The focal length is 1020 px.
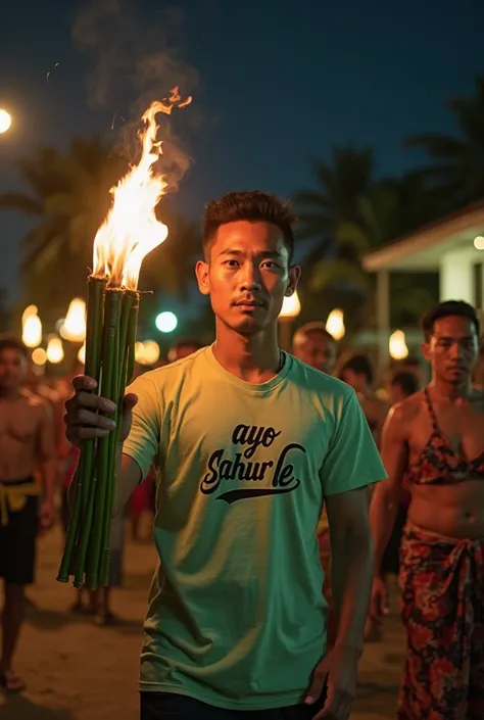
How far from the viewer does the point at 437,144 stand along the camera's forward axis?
132 ft

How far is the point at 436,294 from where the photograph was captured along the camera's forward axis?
3838 centimetres

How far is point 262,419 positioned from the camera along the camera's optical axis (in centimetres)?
301

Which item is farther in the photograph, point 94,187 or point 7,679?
point 94,187

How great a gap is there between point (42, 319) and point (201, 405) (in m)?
42.5

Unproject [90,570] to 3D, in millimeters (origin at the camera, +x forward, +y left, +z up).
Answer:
(2652, 396, -549)

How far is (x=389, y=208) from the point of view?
38.6m

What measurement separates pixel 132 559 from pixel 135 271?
30.9 feet

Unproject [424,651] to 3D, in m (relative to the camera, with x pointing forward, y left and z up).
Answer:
(4.98, -0.89, -1.43)

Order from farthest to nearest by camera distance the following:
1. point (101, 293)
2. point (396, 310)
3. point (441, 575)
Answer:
point (396, 310)
point (441, 575)
point (101, 293)

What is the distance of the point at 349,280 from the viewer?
4034 cm

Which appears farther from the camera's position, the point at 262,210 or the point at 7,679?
the point at 7,679

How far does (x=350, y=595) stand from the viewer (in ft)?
9.91

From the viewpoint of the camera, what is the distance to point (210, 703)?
2859 millimetres

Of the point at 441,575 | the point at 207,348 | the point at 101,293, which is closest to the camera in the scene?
the point at 101,293

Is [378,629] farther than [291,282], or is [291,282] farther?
[378,629]

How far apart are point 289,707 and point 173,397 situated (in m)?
0.96

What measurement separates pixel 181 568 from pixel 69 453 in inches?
306

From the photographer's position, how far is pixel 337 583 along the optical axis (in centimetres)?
309

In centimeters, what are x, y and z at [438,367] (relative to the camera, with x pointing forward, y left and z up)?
(539, -104, -4)

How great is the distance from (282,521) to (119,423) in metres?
0.58

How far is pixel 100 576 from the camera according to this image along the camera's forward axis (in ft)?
8.75

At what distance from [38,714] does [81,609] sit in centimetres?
288
